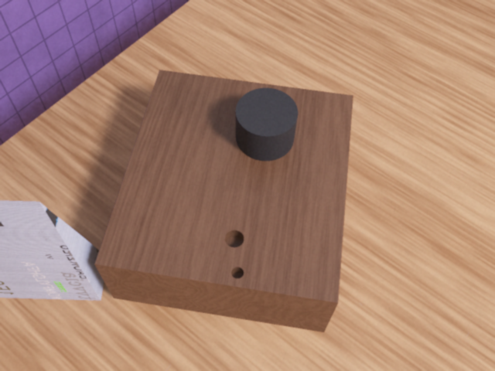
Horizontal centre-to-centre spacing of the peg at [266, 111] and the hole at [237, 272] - 11.0 cm
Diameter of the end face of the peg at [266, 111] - 4.4 cm
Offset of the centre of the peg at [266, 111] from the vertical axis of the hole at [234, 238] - 8.7 cm
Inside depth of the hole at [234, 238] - 1.0 cm
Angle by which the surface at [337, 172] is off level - 0°
